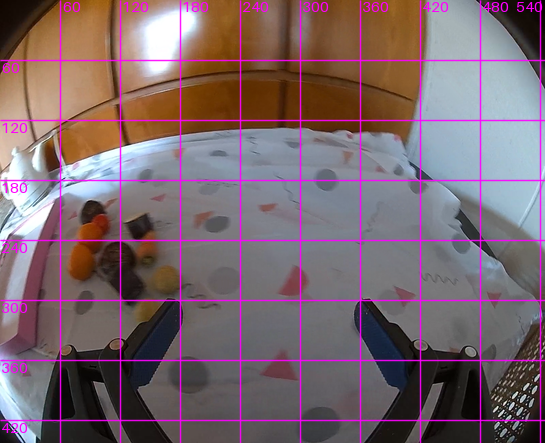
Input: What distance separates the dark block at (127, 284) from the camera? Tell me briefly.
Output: 5.9 inches.
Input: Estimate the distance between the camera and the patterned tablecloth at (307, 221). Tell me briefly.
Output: 9.8 inches, roughly.
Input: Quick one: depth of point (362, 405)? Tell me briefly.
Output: I'd say 4.2 inches.
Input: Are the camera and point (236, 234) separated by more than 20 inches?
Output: No.
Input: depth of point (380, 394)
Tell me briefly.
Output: Point (380, 394) sits about 4.3 inches away.
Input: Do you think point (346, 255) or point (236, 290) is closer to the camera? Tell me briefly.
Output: Point (236, 290).
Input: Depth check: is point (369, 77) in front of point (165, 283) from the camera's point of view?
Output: No.
